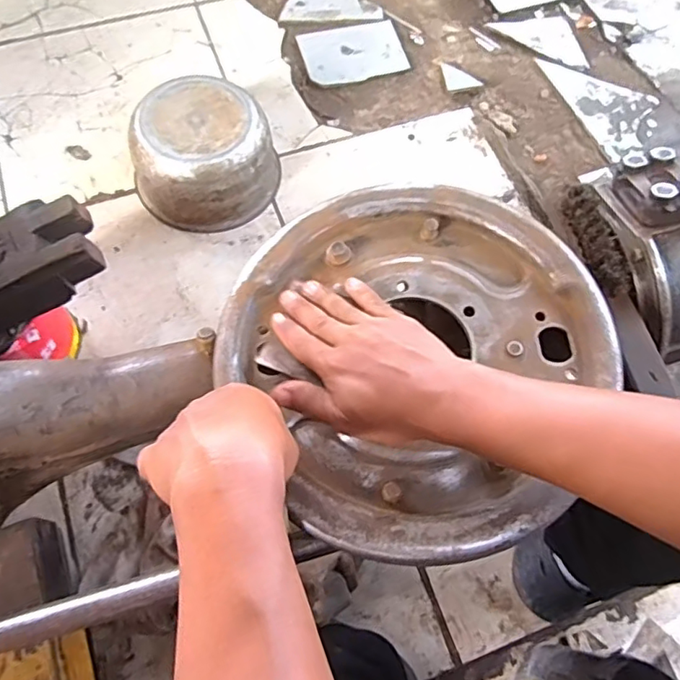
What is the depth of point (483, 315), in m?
0.417
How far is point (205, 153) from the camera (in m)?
0.820
